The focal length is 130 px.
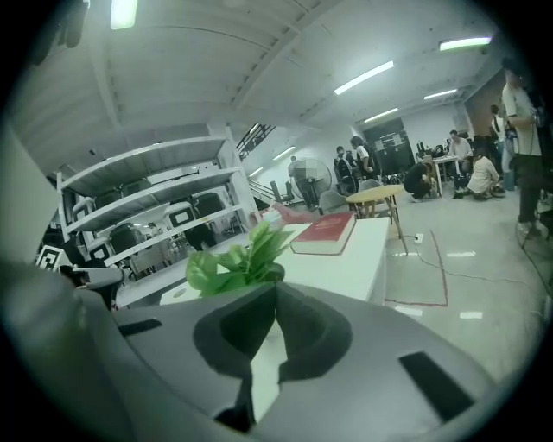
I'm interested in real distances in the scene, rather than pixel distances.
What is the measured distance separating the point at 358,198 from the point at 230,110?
2528mm

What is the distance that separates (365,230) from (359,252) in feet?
0.480

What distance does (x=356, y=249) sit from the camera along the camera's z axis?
324 mm

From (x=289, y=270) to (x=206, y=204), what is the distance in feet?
4.110

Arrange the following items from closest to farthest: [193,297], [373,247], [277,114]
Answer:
[373,247], [193,297], [277,114]

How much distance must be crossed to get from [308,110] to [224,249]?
12.360 ft

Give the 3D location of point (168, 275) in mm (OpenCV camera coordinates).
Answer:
(-1096, 588, 1054)

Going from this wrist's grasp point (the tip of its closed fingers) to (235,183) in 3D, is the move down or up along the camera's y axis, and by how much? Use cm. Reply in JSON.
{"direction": "up", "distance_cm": 57.4}

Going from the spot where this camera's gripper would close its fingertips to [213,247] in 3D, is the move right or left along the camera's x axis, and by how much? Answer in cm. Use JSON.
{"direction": "left", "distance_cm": 83.6}

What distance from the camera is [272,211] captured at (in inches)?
24.87

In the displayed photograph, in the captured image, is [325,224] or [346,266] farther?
[325,224]

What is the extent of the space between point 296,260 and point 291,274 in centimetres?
7.1

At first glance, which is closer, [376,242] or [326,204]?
[376,242]

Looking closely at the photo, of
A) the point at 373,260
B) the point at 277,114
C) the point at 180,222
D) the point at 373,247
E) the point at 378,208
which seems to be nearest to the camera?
the point at 373,260

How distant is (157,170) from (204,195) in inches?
33.55

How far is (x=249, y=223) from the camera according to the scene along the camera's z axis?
1.913 metres

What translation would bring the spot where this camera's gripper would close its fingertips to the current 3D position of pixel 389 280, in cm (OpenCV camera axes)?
(99.8, 48.3, 75.1)

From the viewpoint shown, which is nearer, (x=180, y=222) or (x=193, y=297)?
(x=193, y=297)

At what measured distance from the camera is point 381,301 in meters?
0.490

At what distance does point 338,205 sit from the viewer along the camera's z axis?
190.5cm

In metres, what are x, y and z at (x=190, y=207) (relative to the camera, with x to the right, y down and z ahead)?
(-0.879, -0.116, 1.205)

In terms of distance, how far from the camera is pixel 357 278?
229mm

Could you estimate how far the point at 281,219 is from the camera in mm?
638

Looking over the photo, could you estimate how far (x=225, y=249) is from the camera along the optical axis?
1419 mm

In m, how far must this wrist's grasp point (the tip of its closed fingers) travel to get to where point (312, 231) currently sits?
0.379

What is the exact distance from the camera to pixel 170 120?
140.3 centimetres

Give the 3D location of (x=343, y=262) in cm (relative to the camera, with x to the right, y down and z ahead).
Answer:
(17.3, 11.0, 30.1)
